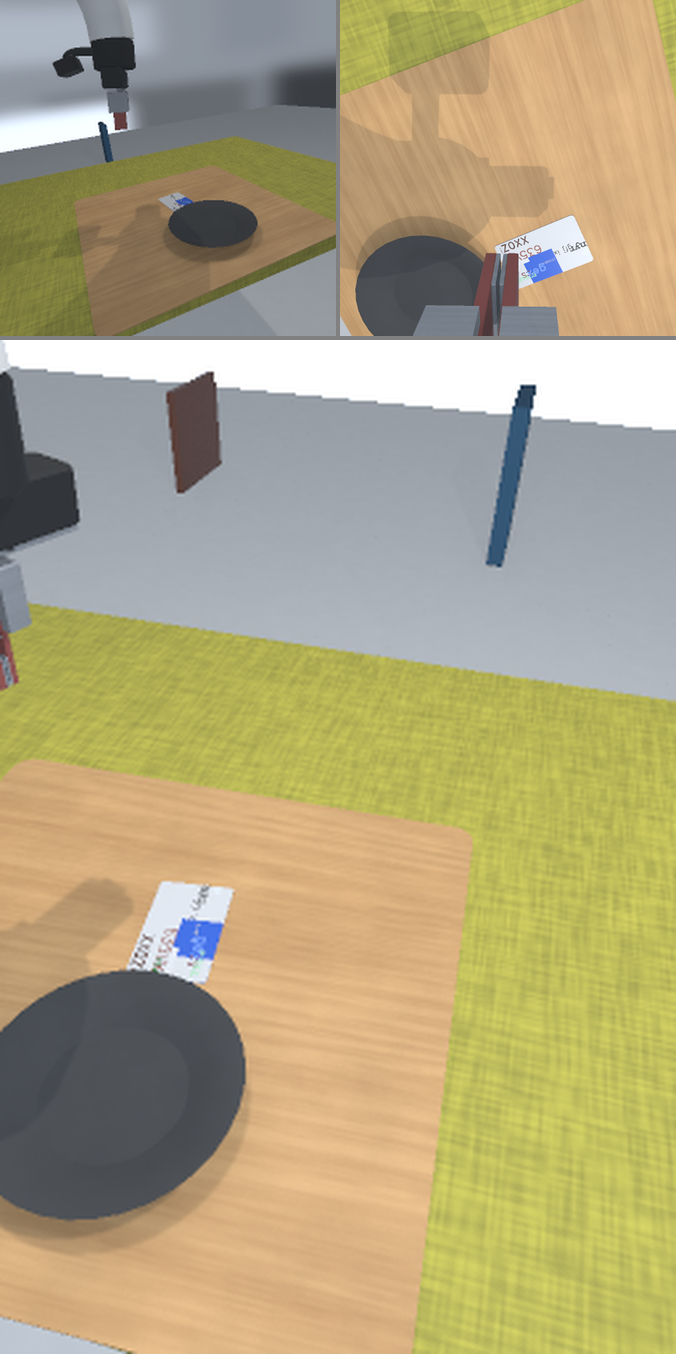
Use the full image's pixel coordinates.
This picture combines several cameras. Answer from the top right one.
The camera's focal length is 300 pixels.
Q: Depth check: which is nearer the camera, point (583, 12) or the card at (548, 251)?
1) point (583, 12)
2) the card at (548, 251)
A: 1
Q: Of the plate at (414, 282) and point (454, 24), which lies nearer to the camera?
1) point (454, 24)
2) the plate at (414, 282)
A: 1
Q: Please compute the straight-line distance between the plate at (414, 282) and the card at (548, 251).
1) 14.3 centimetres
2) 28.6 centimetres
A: 1
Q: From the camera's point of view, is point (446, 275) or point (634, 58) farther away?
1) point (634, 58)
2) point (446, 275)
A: 2
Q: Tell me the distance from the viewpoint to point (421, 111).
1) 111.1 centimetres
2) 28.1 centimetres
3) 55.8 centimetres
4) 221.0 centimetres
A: 2
